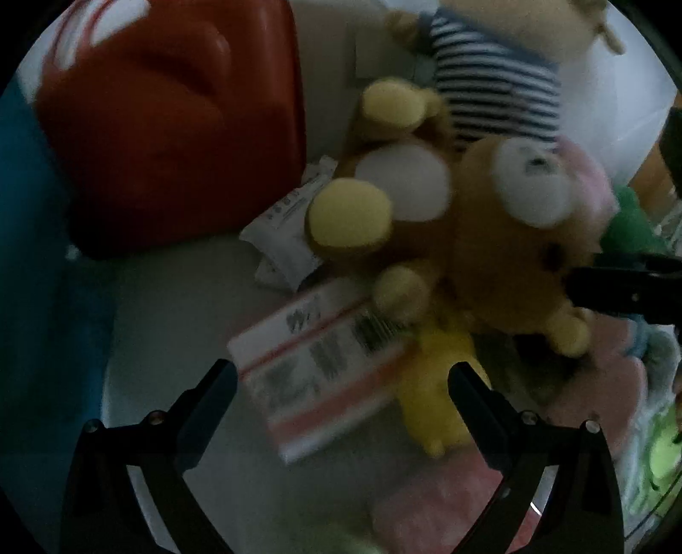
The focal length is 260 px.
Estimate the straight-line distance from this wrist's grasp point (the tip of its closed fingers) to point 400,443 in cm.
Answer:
8.4

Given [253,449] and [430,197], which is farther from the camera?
[253,449]

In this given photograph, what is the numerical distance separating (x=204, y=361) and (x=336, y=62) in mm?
308

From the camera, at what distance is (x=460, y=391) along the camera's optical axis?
9.3 centimetres

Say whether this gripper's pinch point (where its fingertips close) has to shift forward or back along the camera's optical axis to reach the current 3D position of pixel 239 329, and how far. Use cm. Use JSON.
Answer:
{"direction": "forward", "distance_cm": 5.2}

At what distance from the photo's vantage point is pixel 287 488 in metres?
0.137

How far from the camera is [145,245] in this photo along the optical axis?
0.202 m

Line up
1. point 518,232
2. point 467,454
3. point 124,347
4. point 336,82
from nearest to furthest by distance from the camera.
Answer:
point 518,232, point 467,454, point 124,347, point 336,82

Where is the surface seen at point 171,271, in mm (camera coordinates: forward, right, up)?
(205, -155, 12)

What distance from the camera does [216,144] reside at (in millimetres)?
141

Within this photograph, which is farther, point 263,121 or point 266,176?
point 266,176

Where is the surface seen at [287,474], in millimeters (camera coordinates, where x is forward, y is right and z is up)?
(141, -36, -128)

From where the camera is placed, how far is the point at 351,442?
152 mm

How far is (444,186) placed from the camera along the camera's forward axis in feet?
0.312

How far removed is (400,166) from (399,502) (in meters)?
0.203

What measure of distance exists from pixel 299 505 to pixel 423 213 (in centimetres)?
19.3

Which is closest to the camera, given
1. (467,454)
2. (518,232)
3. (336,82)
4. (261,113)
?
(518,232)

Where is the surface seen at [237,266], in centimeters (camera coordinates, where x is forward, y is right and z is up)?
(20.5, -8.5, 1.5)

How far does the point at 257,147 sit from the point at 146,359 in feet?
0.619

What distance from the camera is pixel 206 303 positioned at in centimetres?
19.2

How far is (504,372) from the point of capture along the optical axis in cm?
15.0

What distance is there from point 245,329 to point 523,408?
0.212m

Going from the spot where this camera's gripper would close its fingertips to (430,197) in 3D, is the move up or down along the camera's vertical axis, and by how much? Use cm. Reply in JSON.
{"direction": "up", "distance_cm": 6.9}

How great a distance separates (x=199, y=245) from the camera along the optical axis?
0.216 meters

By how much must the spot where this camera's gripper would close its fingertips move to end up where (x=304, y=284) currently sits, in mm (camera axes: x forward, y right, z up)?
(65, -27, 35)

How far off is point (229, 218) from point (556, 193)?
226 millimetres

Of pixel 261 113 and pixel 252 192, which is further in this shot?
pixel 252 192
